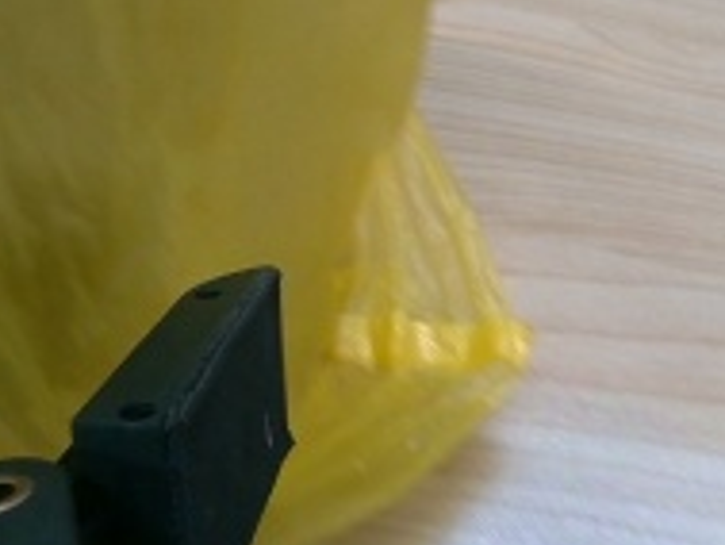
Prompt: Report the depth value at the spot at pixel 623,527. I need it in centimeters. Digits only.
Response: 15.1

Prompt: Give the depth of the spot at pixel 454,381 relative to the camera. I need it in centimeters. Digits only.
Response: 16.3

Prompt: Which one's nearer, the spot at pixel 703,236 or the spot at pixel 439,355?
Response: spot at pixel 439,355

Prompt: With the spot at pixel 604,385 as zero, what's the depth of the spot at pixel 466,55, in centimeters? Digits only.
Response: 7.6

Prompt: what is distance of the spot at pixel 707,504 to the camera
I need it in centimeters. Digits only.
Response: 15.3

